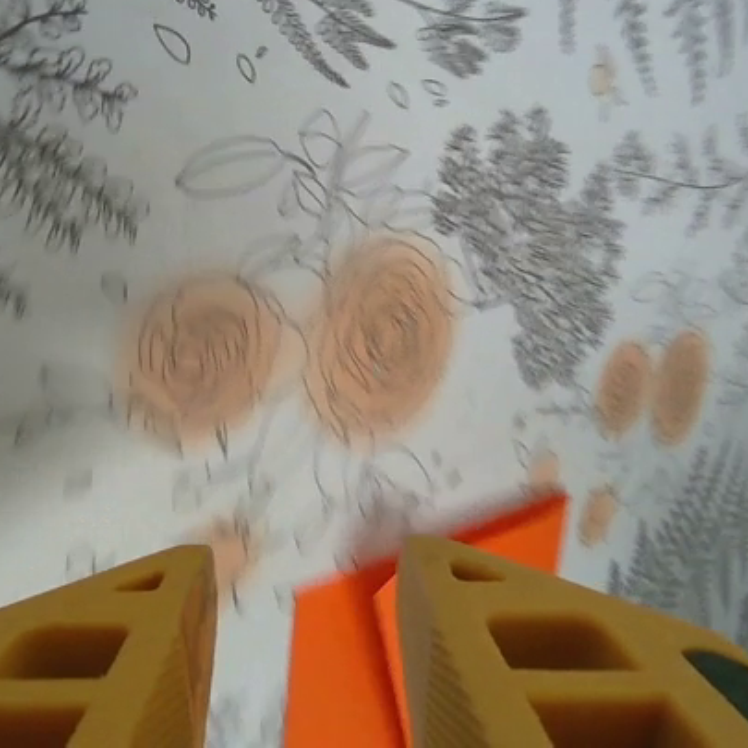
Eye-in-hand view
In the plane normal to the approach direction, the tool must move to align with the orange paper at column 346, row 691 by 0.010 metres to the right and 0.071 metres down.
Projected onto the approach axis, the distance from the fingertips to the orange paper at column 346, row 691 comes to 0.036 metres.
